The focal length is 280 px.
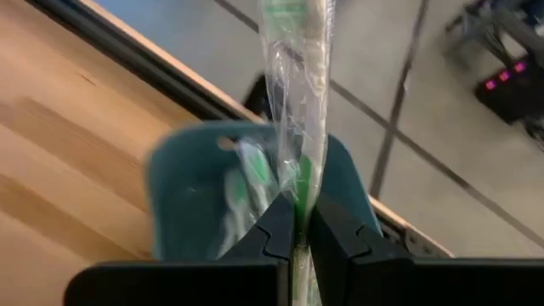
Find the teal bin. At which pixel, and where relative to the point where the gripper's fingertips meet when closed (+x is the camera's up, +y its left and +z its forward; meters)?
(183, 183), offset (-0.005, 0.083, 0.102)

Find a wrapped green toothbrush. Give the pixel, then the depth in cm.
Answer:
(296,93), 8.6 cm

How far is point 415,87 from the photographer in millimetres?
2220

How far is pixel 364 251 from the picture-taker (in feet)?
0.199

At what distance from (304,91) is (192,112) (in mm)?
196

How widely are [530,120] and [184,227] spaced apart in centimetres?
364.7

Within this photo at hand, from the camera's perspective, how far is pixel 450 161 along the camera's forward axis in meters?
1.970

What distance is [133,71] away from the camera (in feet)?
0.818

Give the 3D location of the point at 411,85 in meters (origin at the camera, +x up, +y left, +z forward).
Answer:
(0.545, -1.086, 2.214)

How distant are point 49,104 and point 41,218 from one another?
90 millimetres

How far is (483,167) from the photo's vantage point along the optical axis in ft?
6.964

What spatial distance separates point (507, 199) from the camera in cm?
205.6

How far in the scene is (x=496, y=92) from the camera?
2.519m

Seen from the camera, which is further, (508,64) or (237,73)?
(508,64)

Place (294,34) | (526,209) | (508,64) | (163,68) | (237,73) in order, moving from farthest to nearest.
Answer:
(508,64) → (526,209) → (237,73) → (163,68) → (294,34)

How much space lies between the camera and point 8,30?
0.723 ft

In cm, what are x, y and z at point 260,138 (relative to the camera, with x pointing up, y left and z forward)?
(1.0, 1.2, 19.5)

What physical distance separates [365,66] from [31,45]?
2.088 metres

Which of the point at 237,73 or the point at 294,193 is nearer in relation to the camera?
the point at 294,193
